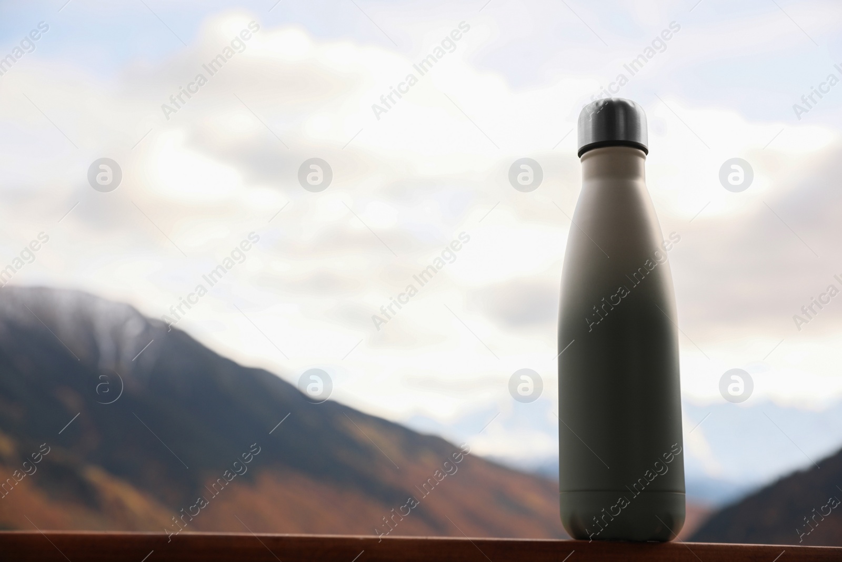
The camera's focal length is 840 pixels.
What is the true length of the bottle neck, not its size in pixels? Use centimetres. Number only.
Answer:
3.9
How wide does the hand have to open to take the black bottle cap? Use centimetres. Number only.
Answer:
4.1
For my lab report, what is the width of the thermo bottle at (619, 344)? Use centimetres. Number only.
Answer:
6.9
